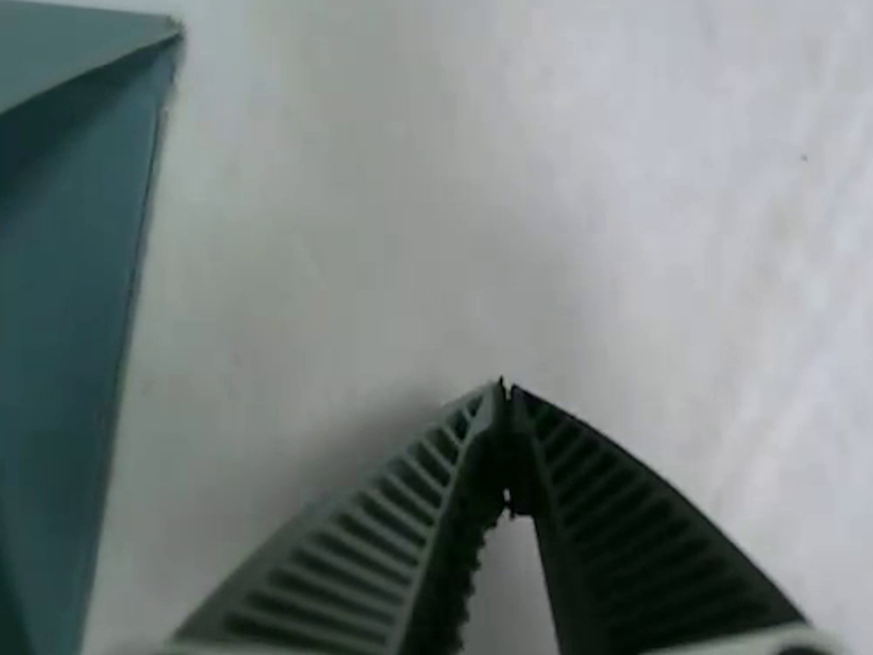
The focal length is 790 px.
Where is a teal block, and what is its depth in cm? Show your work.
Position in the image: (64, 281)
Opposite edges: (86, 7), (86, 611)
Apparent size = 611 - 7 = 604 px
True size: about 12.6 cm
Depth = focal length * true size / apparent size = 790 * 12.6 / 604 = 16.5 cm
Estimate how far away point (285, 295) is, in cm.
15.6
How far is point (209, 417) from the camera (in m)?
0.159
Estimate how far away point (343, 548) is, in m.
0.091
